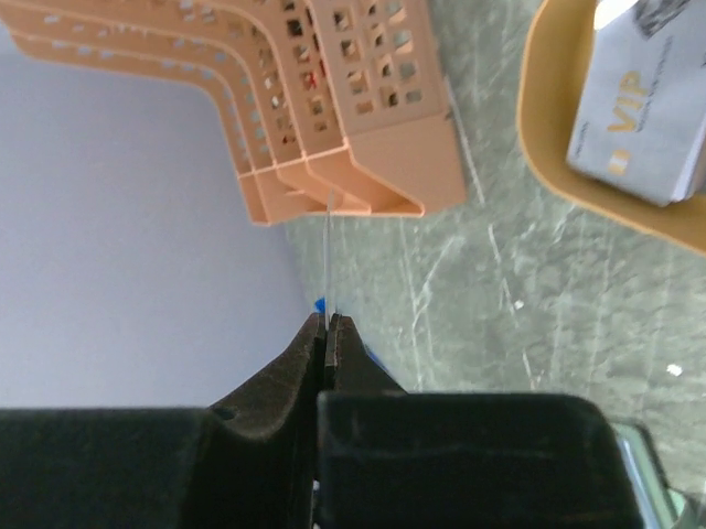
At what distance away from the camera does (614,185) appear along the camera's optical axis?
0.23 metres

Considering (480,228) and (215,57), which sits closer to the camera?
(480,228)

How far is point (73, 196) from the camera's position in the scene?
0.71 m

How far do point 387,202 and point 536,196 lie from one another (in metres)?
0.14

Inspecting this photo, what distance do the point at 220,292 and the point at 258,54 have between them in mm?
440

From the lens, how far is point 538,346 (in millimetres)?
354

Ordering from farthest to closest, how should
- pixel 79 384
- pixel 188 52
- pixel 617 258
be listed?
1. pixel 79 384
2. pixel 188 52
3. pixel 617 258

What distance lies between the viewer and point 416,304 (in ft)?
1.63

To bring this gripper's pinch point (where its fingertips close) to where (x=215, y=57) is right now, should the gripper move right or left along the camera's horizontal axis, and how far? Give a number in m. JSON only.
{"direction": "left", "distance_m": 0.141}

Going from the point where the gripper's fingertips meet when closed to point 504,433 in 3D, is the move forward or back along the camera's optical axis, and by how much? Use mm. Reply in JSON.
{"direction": "back", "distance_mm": 117}

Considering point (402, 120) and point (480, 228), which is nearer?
point (402, 120)

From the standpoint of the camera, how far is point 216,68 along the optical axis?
50.6cm

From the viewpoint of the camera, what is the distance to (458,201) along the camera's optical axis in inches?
14.49

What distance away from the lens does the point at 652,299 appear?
0.26 meters

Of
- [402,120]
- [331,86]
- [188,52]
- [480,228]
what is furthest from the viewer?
[188,52]

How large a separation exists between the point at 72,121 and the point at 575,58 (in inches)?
28.34

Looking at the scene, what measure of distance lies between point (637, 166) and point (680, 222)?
0.03 meters

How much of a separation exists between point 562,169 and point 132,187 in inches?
26.53

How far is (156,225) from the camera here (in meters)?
0.75

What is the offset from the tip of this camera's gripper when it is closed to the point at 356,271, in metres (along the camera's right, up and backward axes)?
(0.011, 0.009, -0.450)

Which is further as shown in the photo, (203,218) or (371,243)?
(203,218)

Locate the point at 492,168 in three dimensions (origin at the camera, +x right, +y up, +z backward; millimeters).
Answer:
(98, 68, -335)

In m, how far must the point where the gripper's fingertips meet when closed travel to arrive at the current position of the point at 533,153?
0.16

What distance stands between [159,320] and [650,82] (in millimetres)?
717

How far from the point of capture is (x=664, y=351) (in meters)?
0.27

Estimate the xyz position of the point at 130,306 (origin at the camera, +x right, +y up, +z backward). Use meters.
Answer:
(-0.342, -0.065, -0.732)

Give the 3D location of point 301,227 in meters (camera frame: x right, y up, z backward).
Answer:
(-0.079, 0.057, -0.735)
